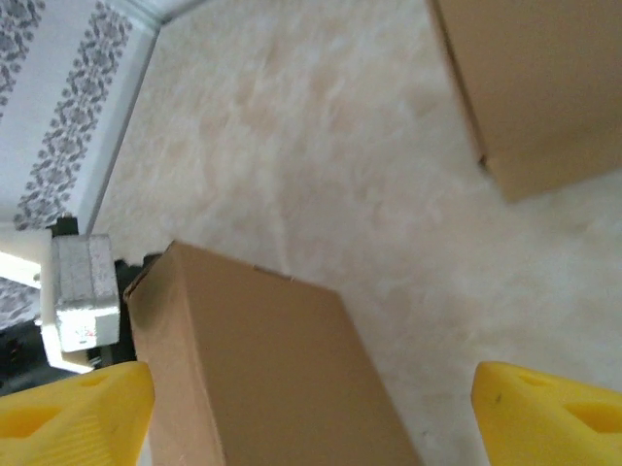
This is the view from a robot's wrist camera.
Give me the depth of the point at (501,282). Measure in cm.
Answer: 23.3 centimeters
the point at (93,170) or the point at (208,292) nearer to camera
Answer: the point at (208,292)
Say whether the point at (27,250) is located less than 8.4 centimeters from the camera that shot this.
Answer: no
